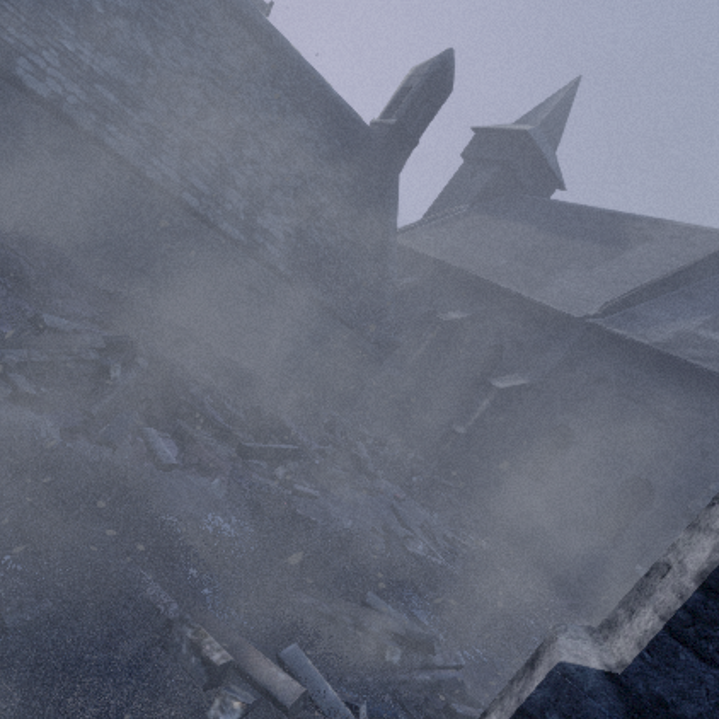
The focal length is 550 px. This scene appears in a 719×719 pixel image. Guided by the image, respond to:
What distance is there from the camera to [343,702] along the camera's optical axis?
4.11 metres

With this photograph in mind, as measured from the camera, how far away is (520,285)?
20.9 meters

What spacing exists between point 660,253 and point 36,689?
74.1 ft

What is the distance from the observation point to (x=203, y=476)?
7201 mm

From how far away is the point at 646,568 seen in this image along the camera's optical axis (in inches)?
500

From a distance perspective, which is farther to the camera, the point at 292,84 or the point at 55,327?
the point at 292,84

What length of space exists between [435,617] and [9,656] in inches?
249

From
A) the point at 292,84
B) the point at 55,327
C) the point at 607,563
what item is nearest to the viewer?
the point at 55,327

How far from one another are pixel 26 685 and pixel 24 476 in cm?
201

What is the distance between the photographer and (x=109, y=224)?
13.0m

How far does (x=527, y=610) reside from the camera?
441 inches

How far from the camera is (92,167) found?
40.8 ft

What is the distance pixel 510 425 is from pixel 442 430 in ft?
8.60

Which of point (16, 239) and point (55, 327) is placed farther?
point (16, 239)

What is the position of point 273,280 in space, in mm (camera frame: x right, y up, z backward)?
(-2440, 2137, -15341)

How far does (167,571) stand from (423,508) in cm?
1034

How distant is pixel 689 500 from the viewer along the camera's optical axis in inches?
544

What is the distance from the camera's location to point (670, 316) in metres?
17.8

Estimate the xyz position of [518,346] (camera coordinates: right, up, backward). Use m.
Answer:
(5.46, 0.34, -19.47)

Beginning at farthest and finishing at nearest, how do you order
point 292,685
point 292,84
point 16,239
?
point 292,84 → point 16,239 → point 292,685

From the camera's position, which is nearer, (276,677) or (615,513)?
(276,677)

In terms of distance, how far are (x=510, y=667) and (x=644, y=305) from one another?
46.0 ft

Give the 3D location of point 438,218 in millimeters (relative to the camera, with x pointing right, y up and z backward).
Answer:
(3977, 7093, -29384)
